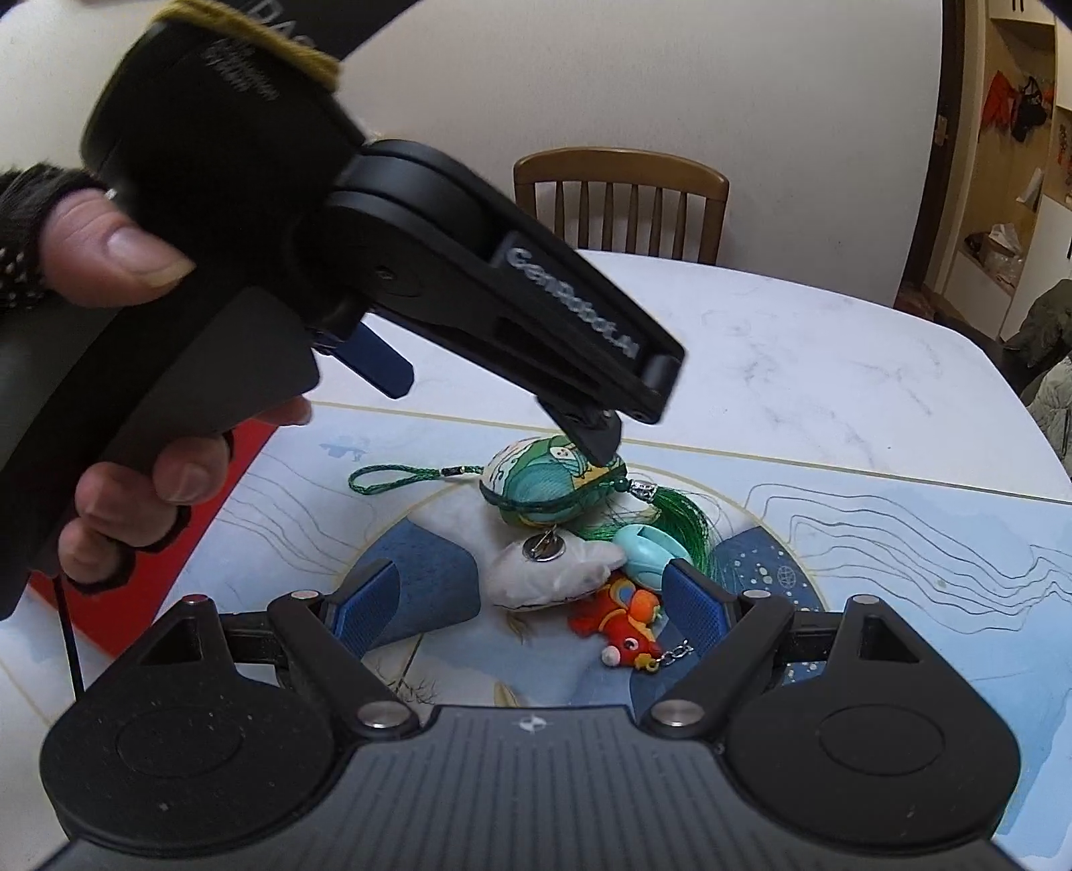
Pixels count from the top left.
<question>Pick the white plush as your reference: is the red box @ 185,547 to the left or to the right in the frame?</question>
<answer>left</answer>
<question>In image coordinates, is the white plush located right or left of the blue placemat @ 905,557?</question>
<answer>left</answer>
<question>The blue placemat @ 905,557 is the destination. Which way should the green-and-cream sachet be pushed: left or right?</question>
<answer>right</answer>
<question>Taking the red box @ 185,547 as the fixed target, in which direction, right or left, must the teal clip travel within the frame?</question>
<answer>left</answer>
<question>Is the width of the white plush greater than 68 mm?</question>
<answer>no</answer>
